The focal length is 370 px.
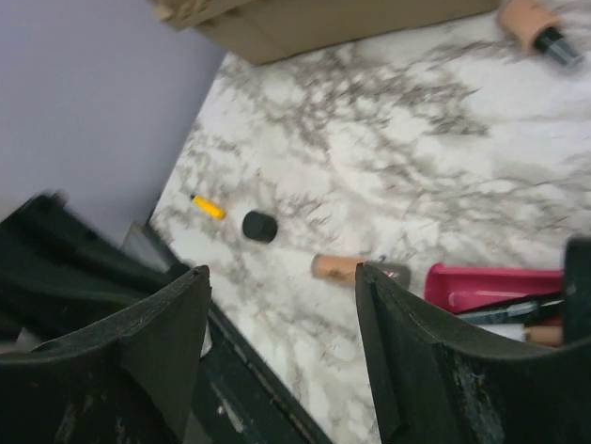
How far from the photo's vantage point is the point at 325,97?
0.54 meters

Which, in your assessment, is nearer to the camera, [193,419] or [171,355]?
[171,355]

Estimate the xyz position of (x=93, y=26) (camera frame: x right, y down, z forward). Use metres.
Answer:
(-0.346, -0.334, 0.628)

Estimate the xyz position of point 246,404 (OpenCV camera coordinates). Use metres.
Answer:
(-0.068, 0.254, 0.509)

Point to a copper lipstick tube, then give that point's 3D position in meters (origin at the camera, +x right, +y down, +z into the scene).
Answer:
(345, 268), at (0.057, 0.053, 0.420)

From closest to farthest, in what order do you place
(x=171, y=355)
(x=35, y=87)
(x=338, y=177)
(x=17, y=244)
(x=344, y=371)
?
(x=171, y=355)
(x=17, y=244)
(x=344, y=371)
(x=338, y=177)
(x=35, y=87)

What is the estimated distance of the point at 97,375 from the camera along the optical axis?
0.07 metres

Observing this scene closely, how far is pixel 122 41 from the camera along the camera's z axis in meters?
0.66

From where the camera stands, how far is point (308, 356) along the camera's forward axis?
0.46 metres

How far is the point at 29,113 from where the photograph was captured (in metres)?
0.63

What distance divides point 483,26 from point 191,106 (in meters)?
0.59

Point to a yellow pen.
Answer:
(207, 205)

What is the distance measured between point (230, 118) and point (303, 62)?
17.4 centimetres

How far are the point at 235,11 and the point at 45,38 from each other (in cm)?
34.4

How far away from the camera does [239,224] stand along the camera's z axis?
0.60 metres

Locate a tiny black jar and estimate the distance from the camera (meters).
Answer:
(258, 227), 0.522 meters

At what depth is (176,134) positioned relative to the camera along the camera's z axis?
2.636ft

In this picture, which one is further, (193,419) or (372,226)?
(193,419)

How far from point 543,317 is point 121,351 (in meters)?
0.27

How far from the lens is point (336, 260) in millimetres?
433
